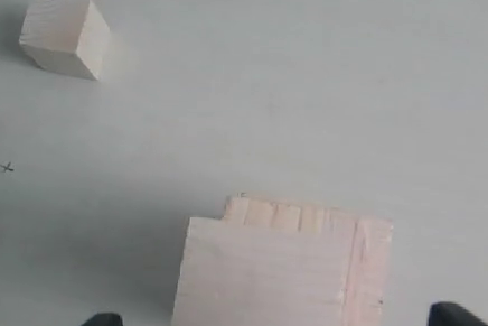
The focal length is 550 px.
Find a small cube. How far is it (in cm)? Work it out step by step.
Position in the image: (65, 35)
Endpoints: (24, 25), (108, 44)
Span in the image = sqrt((108 - 24)^2 + (44 - 25)^2) = 86 px
Actual span: about 5.5 cm
Distance from the camera = focal length * actual span / span in the image = 550 * 5.5 / 86 = 35.2 cm
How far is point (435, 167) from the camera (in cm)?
36.6
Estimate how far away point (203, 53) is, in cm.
38.9
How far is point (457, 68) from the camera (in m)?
0.381
